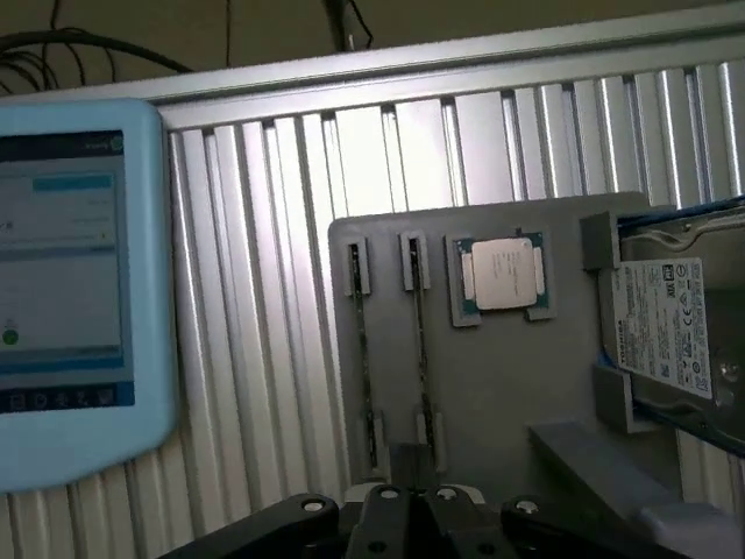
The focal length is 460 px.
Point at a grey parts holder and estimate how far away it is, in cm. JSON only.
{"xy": [501, 386], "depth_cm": 29.5}
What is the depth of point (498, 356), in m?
0.295
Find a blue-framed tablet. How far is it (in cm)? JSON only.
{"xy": [69, 291], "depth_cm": 27.1}
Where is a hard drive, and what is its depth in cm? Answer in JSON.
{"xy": [671, 326], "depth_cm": 21.8}
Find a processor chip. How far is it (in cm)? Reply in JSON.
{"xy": [503, 274], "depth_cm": 28.1}
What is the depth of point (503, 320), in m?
0.294
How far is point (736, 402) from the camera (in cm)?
18.3
